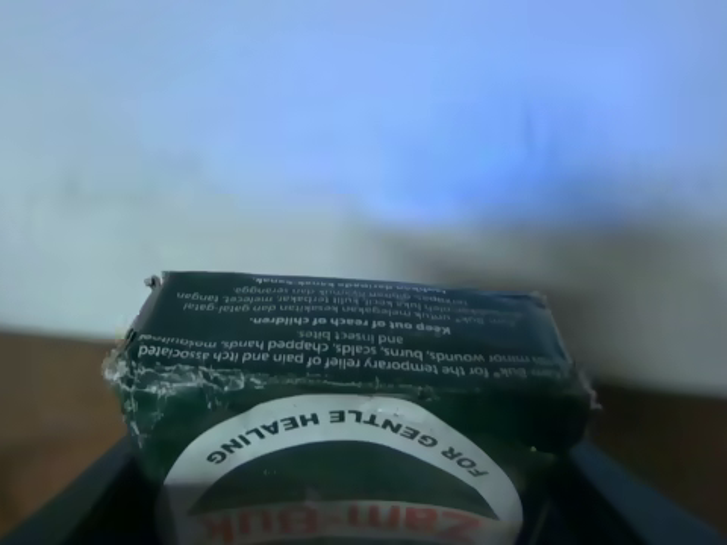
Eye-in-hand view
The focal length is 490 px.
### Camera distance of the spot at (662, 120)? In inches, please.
6.1 in

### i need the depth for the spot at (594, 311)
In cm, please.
22.8 cm

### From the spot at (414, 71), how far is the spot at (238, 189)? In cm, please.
9.6 cm

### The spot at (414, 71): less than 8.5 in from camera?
yes

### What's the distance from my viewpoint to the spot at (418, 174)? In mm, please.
189 mm

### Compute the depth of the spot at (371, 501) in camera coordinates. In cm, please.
7.0 cm

